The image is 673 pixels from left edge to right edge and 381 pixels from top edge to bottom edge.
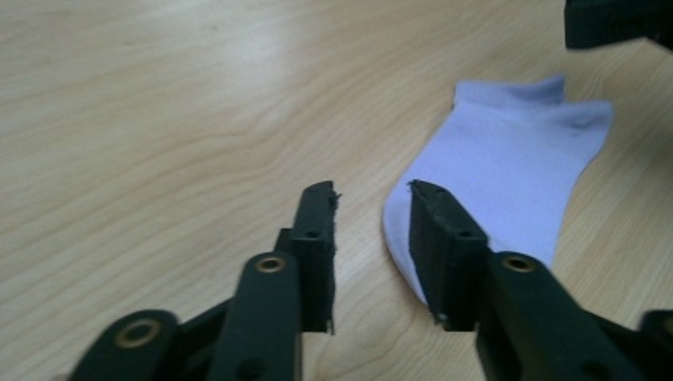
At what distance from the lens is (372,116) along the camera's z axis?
210mm

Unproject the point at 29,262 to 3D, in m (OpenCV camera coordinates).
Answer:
(-0.125, 0.029, 0.139)

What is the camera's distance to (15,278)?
13.5cm

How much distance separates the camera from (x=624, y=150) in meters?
0.22

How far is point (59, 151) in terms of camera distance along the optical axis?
0.556 ft

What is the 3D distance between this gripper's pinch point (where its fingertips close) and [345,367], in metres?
0.06

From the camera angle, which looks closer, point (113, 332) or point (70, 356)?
point (113, 332)

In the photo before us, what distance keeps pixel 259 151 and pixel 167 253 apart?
6.8 centimetres

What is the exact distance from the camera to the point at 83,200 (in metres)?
0.16

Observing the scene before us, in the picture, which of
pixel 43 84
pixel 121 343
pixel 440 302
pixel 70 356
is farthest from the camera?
pixel 43 84

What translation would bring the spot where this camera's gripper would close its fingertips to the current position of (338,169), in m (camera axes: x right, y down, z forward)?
(-0.008, -0.019, 0.071)

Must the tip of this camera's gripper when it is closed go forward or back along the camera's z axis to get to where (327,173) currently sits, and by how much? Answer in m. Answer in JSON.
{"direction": "forward", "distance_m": 0.069}

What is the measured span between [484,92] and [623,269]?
0.12 m

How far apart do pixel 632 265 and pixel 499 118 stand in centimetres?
10.5

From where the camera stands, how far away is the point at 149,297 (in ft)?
0.45

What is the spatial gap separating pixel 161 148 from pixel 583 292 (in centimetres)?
21.9

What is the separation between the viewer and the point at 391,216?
0.17 meters

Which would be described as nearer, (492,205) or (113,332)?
(113,332)

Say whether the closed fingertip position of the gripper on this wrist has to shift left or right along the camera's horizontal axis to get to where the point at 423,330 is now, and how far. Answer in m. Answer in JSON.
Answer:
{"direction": "right", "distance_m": 0.026}

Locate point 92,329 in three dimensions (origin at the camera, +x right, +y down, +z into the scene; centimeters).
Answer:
(-9.2, 5.2, 12.9)

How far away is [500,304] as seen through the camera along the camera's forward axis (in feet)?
0.21

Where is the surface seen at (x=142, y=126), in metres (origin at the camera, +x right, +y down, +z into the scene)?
(-0.105, -0.035, 0.184)

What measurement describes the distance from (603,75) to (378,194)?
8.81 inches

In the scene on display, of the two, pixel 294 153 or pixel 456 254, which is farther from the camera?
pixel 294 153

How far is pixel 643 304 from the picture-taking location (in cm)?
16.0

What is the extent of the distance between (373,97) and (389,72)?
0.03 meters

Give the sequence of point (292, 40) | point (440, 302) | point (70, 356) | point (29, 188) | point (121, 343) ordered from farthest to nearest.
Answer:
point (292, 40), point (29, 188), point (70, 356), point (440, 302), point (121, 343)
